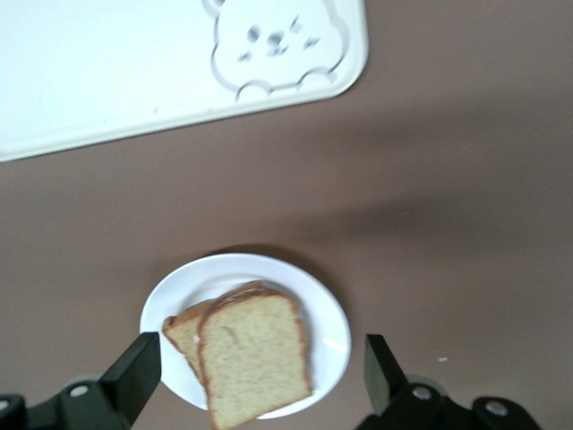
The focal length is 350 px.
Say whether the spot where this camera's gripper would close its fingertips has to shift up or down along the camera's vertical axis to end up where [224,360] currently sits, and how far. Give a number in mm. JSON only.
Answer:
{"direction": "down", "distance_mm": 84}

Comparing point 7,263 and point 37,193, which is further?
point 7,263

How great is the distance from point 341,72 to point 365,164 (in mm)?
87

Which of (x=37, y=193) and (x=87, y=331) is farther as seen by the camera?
(x=87, y=331)

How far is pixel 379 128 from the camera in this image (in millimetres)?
319

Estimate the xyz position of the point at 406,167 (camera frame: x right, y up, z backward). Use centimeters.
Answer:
(11.2, 4.6, -33.1)

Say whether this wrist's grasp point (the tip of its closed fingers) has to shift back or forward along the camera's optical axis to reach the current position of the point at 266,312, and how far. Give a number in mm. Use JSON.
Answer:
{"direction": "forward", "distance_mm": 179}

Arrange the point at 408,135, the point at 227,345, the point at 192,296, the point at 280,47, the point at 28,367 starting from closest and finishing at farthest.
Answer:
1. the point at 280,47
2. the point at 408,135
3. the point at 227,345
4. the point at 192,296
5. the point at 28,367

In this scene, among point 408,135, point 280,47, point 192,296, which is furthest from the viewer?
point 192,296

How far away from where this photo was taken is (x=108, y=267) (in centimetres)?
38.5

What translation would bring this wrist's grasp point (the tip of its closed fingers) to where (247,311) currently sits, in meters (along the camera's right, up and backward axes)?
(-0.029, -0.033, -0.174)

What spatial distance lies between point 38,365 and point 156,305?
0.723 ft

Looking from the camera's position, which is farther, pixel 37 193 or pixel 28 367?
pixel 28 367

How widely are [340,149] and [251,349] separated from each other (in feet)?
0.711

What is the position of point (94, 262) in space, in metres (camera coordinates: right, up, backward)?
(-0.217, -0.052, -0.384)

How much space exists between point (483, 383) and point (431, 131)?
0.321m

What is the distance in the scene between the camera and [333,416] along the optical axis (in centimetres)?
45.4

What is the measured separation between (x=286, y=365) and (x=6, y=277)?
336mm

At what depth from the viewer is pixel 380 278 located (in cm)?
37.5

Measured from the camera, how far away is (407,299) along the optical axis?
0.384m

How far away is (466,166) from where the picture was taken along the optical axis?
32.7cm

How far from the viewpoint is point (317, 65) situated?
0.297 metres

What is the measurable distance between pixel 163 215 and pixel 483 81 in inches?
12.88

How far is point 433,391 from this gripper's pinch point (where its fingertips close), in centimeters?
8.1

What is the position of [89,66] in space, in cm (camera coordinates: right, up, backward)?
(-17.8, 13.4, -30.6)

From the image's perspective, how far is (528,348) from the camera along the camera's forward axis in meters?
0.399

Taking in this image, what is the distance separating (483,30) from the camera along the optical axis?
28.6 cm
